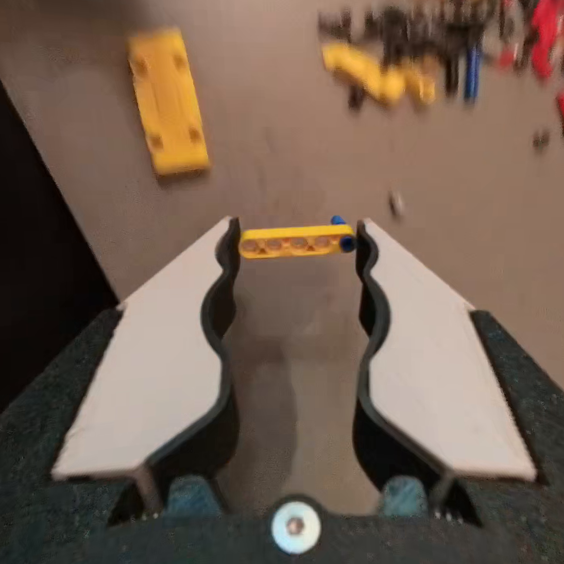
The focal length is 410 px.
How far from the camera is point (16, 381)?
17.7 cm

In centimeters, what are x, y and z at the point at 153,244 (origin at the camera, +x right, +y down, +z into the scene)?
(-5.5, -1.7, 18.4)

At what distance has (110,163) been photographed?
0.18m

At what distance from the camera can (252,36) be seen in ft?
0.60

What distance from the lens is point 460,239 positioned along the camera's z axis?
19.2 cm

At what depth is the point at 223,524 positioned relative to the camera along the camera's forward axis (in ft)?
0.18

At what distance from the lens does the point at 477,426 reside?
6.8 cm

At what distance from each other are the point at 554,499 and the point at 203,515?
4.9 centimetres

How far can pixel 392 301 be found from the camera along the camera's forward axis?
0.10m

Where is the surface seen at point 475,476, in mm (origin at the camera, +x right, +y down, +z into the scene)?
(29, 29, 62)

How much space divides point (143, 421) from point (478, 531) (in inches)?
2.05

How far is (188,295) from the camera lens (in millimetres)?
100

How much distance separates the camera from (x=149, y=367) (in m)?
0.08

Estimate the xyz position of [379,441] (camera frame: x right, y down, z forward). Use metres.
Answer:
(0.017, 0.028, 0.073)
